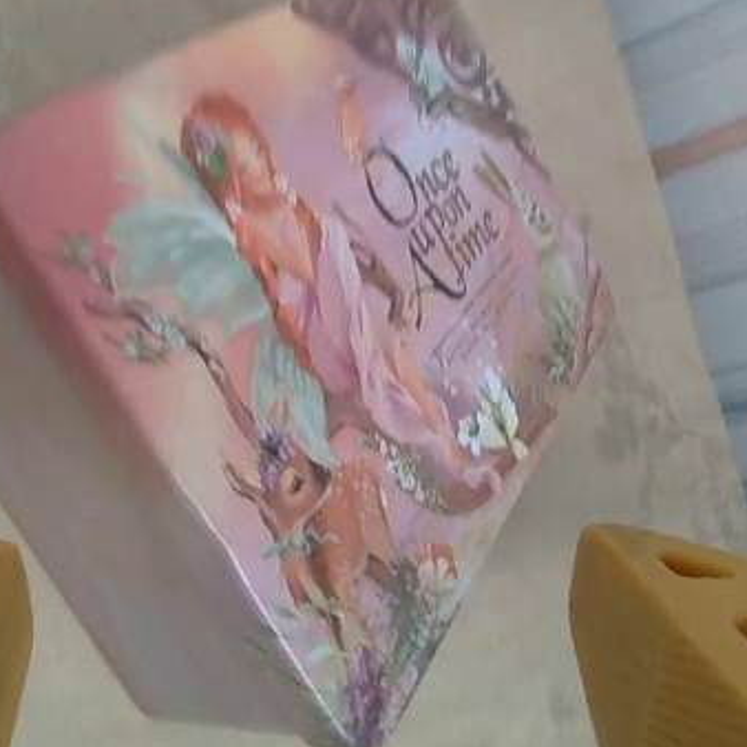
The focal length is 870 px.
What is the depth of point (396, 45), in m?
0.318
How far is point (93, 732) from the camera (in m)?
0.251
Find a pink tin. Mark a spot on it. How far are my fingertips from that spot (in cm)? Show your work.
Where the fingertips would meet: at (292, 569), depth ≈ 9.4 cm
Pink tin: at (253, 310), depth ≈ 22.8 cm
Ahead = object depth - fingertip depth = 22.8 - 9.4 = 13.4 cm
Right of the fingertips ≈ -0.9 cm
Down from the fingertips ≈ -2.0 cm
Straight-line distance = sqrt(ahead^2 + right^2 + down^2) = sqrt(13.4^2 + (-0.9)^2 + (-2.0)^2) = 13.6 cm
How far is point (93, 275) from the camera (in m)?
0.196
